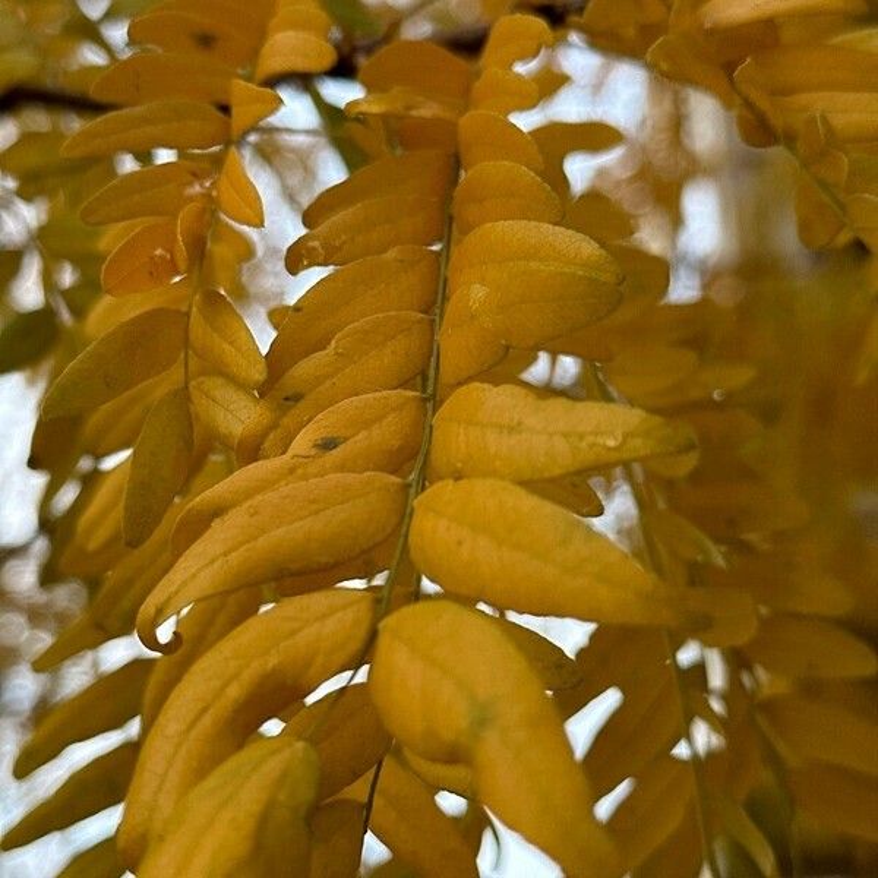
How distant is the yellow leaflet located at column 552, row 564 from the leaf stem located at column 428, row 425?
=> 4.8 cm.
